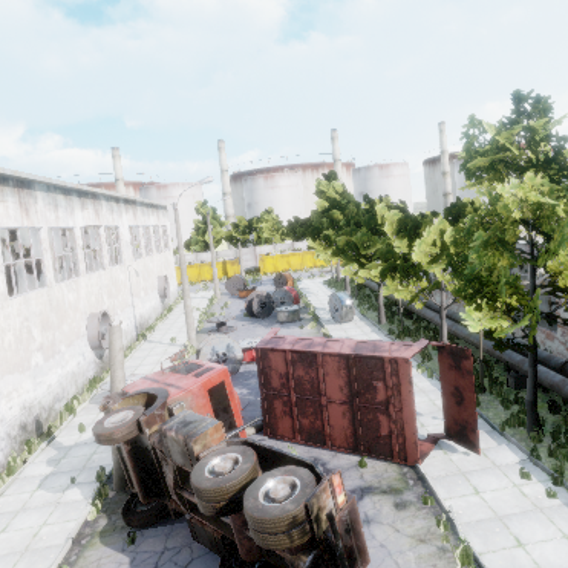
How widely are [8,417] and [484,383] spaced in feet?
56.7

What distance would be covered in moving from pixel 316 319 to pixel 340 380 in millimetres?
19669

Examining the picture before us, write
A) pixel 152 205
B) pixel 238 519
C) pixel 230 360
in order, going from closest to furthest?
pixel 238 519 → pixel 230 360 → pixel 152 205

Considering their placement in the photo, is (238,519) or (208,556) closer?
(238,519)

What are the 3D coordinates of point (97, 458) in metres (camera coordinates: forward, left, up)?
(17.27, 6.11, -5.72)

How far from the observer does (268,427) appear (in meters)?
16.8

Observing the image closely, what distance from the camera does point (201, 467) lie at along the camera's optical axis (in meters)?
9.82

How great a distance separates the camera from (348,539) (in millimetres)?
8739

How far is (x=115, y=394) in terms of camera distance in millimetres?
14257

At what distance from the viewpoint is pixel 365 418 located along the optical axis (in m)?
14.5

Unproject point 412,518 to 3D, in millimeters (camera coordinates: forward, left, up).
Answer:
(11603, -3050, -5428)

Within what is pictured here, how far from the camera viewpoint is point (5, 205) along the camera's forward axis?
18835 millimetres

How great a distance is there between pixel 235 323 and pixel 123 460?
74.7ft

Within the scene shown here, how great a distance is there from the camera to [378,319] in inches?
1228

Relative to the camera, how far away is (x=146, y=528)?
12.8 meters

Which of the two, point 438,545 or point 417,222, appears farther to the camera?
point 417,222

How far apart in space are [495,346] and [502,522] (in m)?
4.29

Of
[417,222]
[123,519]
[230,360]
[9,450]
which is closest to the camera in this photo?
[123,519]

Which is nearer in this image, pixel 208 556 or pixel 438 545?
pixel 438 545

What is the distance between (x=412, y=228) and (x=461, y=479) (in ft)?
33.9

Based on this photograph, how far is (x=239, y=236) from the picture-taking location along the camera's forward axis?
7742 centimetres

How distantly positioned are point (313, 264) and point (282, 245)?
28.1 ft

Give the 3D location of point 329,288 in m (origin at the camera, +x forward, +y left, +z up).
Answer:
(48.81, -4.76, -0.33)
